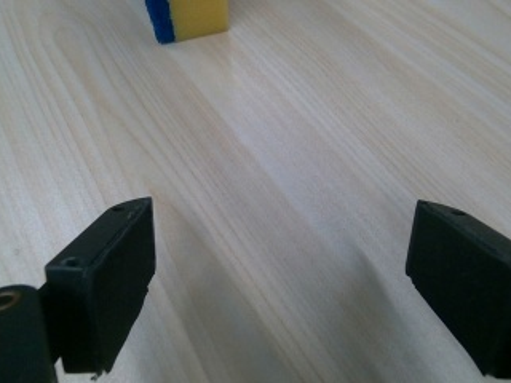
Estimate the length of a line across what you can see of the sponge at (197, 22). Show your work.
Real size: about 3.4 cm
Edges: (152, 22), (227, 22)
Size in the image = 227 - 152 = 75 px
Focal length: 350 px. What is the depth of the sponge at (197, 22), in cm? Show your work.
Depth = focal length * real size / size in the image = 350 * 3.4 / 75 = 15.9 cm
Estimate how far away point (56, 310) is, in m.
0.063
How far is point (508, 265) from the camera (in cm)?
6.4
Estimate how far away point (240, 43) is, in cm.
16.1
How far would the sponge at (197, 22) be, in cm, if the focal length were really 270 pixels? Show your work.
Depth = focal length * real size / size in the image = 270 * 3.4 / 75 = 12.2 cm
